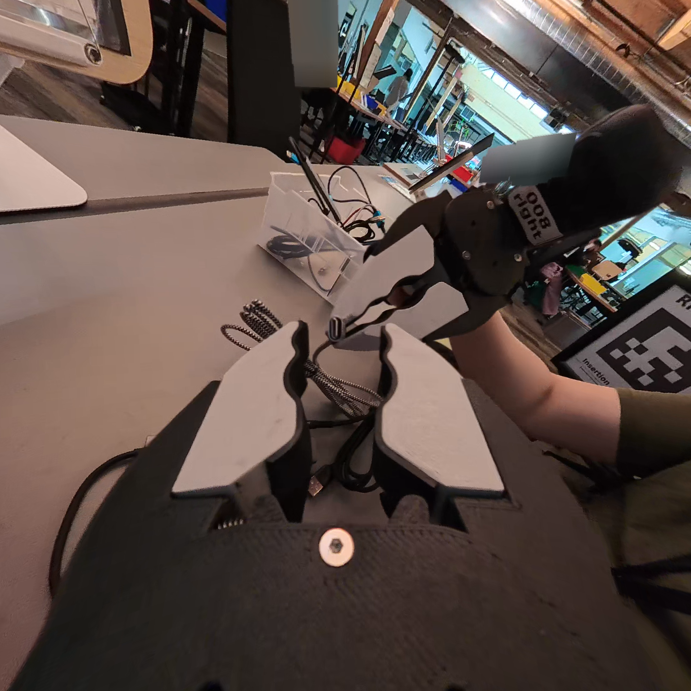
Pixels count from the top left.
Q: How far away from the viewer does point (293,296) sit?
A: 398 millimeters
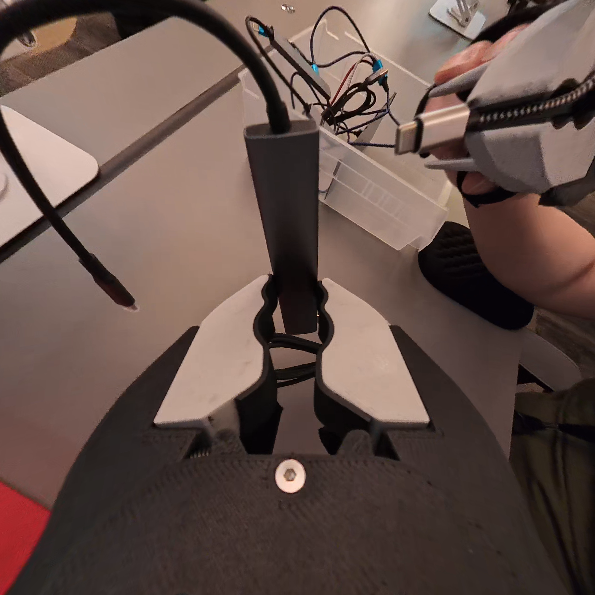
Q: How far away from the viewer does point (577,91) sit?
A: 90 millimeters
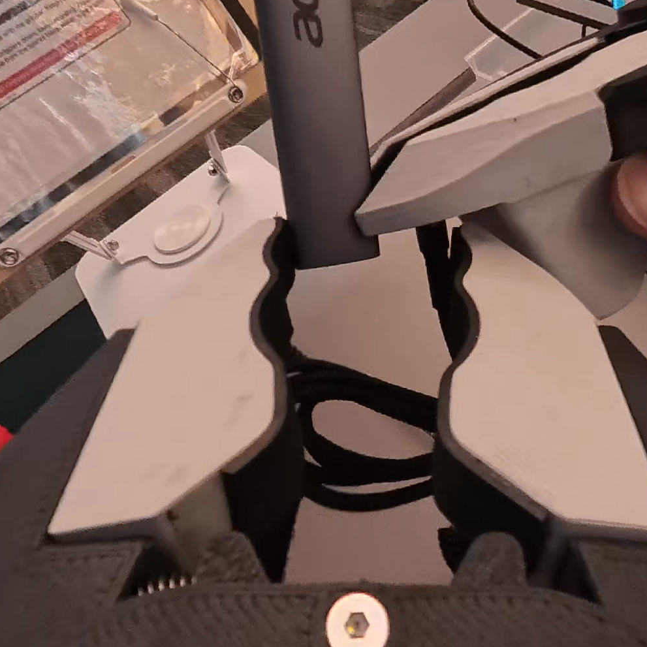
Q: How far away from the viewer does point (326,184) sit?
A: 117 millimeters
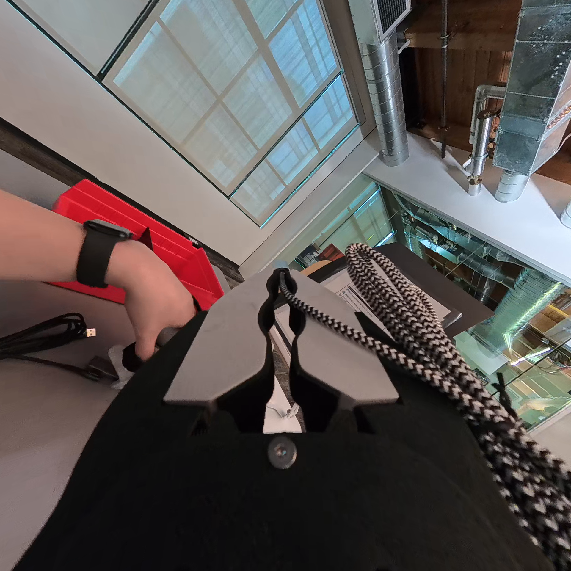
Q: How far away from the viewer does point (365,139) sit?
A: 3550 millimeters
